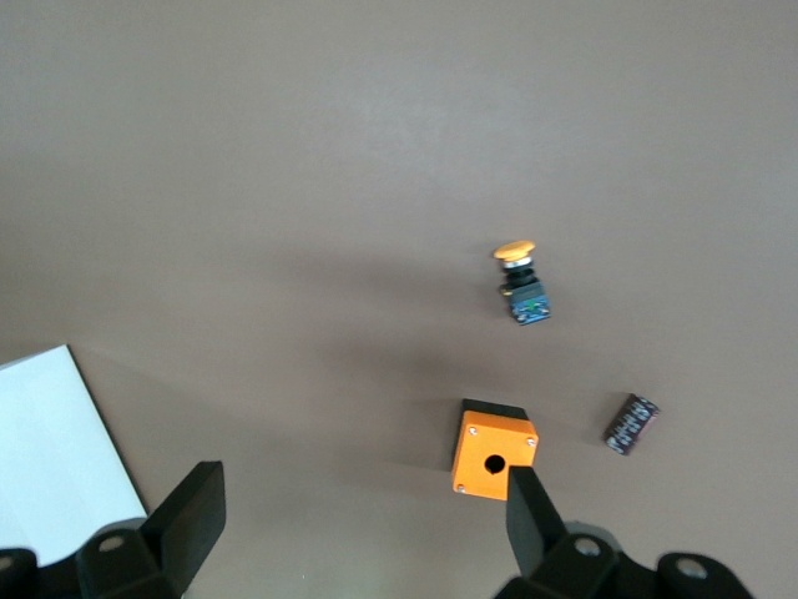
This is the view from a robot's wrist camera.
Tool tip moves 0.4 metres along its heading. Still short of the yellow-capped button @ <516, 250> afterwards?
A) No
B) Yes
A
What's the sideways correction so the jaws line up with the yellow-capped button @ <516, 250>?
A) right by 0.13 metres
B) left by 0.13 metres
A
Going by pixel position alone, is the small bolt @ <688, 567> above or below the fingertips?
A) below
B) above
A
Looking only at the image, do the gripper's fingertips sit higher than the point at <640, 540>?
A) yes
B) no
A
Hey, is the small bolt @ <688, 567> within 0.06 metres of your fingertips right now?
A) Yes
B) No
B
